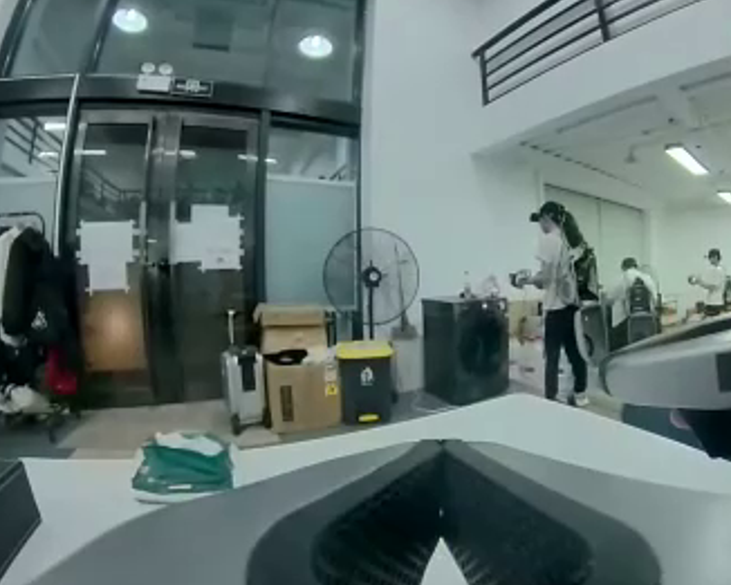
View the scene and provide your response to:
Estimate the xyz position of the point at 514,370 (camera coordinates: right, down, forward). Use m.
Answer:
(1.422, 0.784, 3.026)

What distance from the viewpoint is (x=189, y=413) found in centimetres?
255.9

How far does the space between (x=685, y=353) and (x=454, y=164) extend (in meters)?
3.478

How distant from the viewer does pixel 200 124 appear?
2.681 metres

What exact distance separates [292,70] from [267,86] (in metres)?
0.317

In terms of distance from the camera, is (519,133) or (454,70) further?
(454,70)

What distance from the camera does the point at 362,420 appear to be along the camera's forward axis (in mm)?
2364

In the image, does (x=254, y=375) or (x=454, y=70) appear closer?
(x=254, y=375)

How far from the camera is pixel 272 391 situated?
2.216 meters

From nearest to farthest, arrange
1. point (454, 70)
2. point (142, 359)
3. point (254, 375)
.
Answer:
point (254, 375), point (142, 359), point (454, 70)

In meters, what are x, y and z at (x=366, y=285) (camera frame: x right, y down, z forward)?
(0.006, -0.052, 2.709)

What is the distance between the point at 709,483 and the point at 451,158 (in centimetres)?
339.0

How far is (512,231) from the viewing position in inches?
139.31

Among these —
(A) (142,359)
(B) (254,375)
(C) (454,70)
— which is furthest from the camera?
(C) (454,70)

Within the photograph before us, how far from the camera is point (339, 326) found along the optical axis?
3363 mm

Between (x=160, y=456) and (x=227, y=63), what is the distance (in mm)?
3460

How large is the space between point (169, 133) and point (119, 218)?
0.805 meters

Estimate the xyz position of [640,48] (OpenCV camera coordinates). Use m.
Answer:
(1.843, -1.734, 1.529)

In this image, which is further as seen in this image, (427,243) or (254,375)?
(427,243)

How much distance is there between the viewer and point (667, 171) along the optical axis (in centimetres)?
338.0

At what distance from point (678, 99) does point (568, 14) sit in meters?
1.282

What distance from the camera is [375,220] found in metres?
2.990

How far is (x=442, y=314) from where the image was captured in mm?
2643
